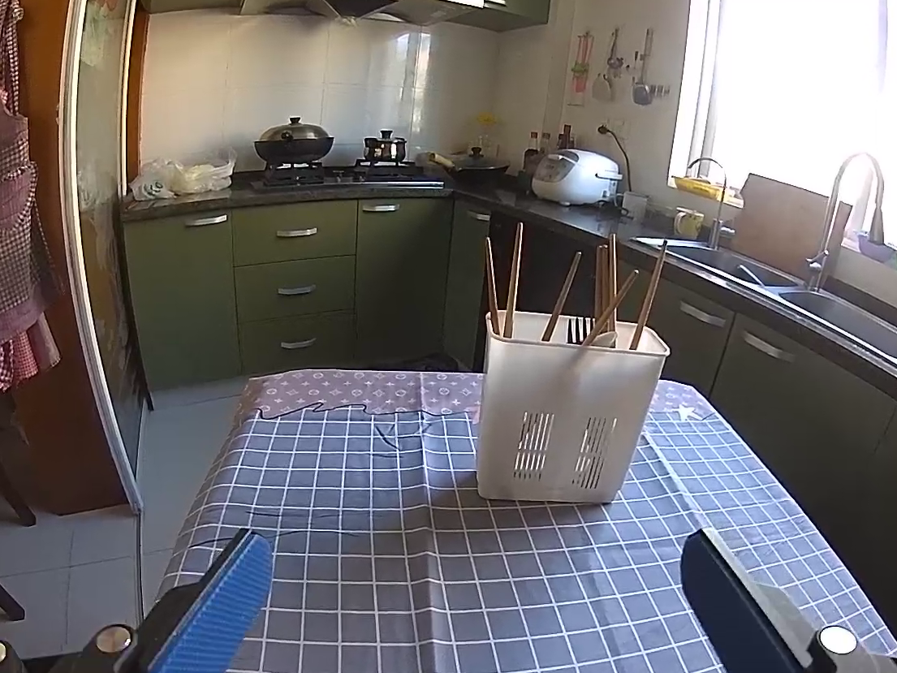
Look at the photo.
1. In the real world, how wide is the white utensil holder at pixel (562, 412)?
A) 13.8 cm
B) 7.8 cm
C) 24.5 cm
A
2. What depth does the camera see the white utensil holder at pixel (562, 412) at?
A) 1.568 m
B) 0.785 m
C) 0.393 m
C
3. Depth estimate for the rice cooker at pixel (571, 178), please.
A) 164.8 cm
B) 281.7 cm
A
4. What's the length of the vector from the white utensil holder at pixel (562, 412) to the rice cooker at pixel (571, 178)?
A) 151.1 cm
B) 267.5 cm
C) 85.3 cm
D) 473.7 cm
A
